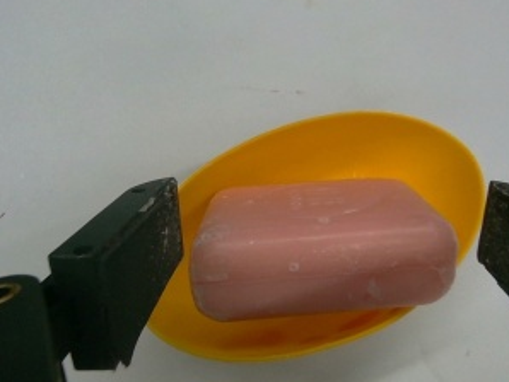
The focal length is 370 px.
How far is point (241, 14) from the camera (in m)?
0.230
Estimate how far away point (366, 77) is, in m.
0.219
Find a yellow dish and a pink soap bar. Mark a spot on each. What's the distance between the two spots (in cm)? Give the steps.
Yellow dish: at (351, 145), depth: about 14.8 cm
Pink soap bar: at (321, 246), depth: about 10.0 cm
Offset in the image plane: about 3.5 cm
Depth offset = 14.8 - 10.0 = 4.8 cm
Distance = sqrt(offset in the image plane^2 + depth offset^2) = sqrt(3.5^2 + 4.8^2) = 5.9 cm
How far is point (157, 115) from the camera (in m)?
0.198
